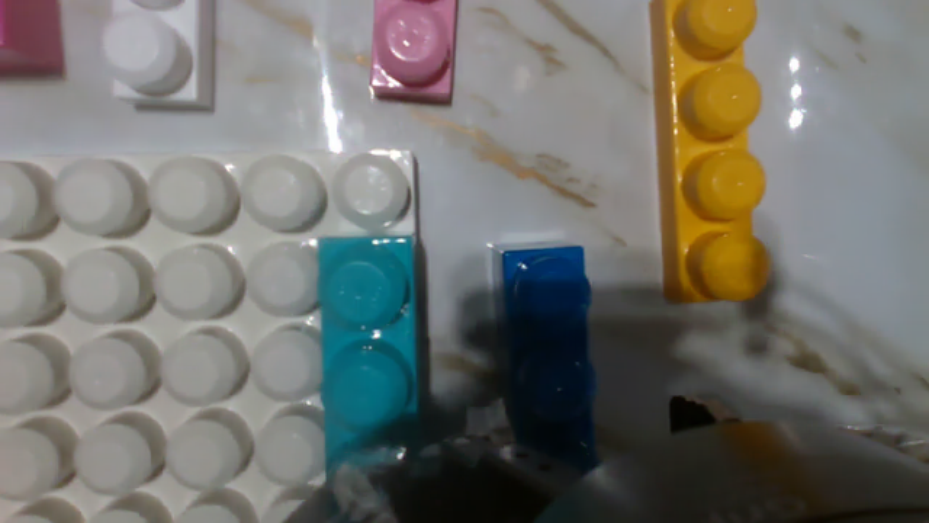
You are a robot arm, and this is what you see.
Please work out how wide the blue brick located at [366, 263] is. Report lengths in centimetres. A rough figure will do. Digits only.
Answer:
3
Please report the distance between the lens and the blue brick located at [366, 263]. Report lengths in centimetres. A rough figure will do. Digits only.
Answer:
21
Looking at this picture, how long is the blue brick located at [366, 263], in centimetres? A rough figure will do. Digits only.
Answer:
7
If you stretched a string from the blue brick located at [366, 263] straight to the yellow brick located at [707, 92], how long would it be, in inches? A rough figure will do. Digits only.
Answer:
6
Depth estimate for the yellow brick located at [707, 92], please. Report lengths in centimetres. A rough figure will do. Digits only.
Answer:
25
